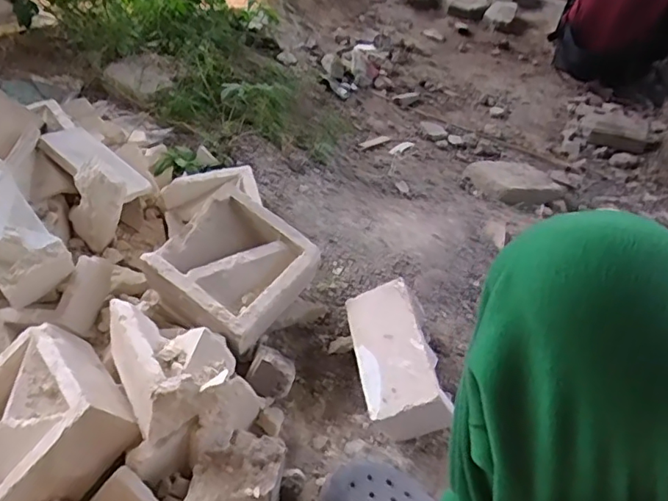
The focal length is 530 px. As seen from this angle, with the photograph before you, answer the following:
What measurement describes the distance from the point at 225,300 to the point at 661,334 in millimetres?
594

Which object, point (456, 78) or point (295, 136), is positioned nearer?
point (295, 136)

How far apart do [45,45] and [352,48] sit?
3.396 ft

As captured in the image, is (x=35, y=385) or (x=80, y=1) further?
(x=80, y=1)

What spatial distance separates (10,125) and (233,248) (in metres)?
0.46

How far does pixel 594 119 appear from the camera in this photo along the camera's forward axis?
1.78m

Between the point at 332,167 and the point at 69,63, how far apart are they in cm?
84.0

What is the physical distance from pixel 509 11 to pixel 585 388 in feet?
8.01

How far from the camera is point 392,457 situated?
74.2 cm

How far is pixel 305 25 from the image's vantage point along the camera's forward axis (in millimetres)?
2020

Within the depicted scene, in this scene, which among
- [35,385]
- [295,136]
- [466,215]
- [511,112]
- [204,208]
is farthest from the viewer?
[511,112]

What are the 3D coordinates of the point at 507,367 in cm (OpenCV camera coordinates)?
(10.6, 7.2, 32.6)

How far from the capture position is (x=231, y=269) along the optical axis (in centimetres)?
79.1

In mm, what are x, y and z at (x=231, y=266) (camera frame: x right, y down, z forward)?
(-153, 23, 792)

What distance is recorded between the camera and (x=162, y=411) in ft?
2.00

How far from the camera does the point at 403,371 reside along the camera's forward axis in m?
0.72

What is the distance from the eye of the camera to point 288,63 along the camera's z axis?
5.960 ft

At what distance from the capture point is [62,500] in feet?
2.08

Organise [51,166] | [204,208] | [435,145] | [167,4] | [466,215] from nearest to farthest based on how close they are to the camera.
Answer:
1. [204,208]
2. [51,166]
3. [466,215]
4. [167,4]
5. [435,145]

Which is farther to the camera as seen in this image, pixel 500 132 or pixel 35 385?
pixel 500 132

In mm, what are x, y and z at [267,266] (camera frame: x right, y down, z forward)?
(-102, 24, 819)

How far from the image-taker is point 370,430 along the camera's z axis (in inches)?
30.14

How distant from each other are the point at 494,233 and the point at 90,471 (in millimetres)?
832
